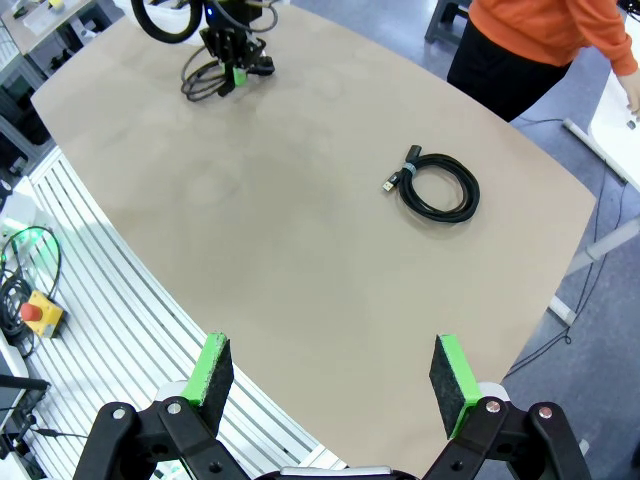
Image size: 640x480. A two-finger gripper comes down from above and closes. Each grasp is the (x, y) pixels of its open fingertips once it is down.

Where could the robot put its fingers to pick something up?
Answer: [[394, 165], [421, 180]]

